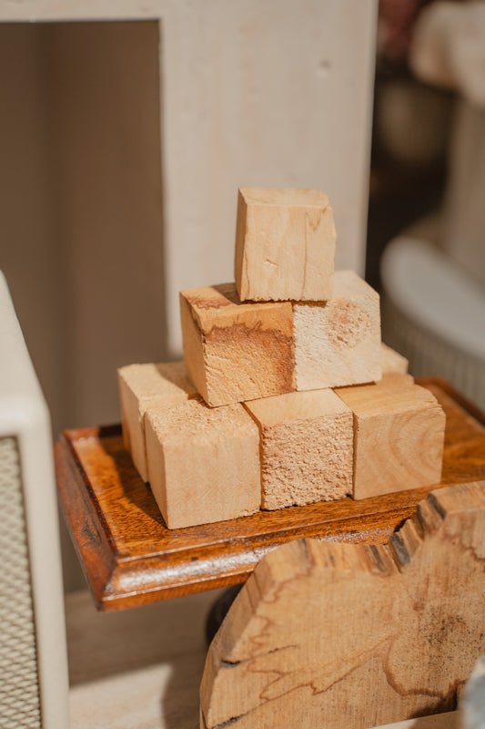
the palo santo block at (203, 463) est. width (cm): 4.4
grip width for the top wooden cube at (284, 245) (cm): 3.8
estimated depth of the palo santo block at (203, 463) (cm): 44.5
